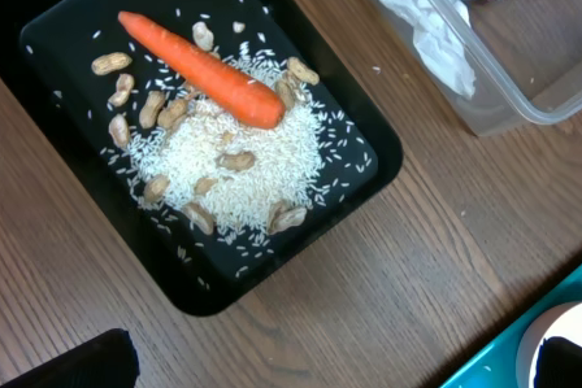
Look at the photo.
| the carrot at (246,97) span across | 2.3cm |
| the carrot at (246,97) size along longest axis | 12.8cm |
